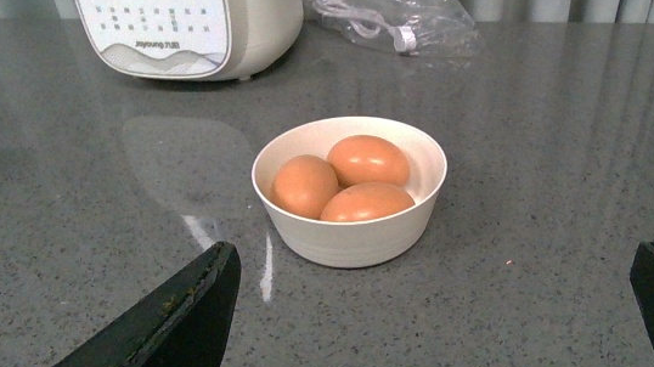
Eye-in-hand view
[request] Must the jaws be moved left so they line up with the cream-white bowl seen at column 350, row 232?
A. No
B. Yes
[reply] B
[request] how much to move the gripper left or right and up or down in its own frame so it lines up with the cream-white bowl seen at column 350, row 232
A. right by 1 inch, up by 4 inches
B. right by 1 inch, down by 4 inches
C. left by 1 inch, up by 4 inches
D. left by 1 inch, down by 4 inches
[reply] D
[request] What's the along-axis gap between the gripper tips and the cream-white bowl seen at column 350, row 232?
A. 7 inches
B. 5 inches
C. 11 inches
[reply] B
